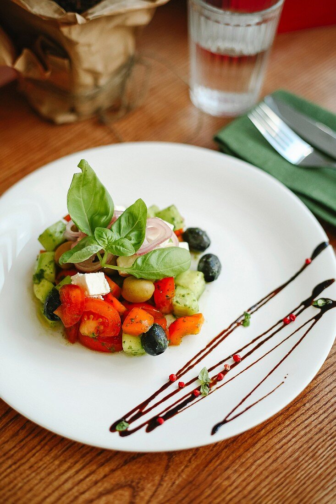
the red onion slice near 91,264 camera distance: 51.4 centimeters.
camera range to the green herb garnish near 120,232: 50.0 centimeters.
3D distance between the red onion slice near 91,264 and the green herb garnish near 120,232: 3.4 centimeters.
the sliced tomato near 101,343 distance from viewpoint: 49.7 centimeters.
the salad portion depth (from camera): 51.1 centimeters.
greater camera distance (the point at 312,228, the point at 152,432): The point at 312,228.
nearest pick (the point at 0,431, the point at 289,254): The point at 0,431.
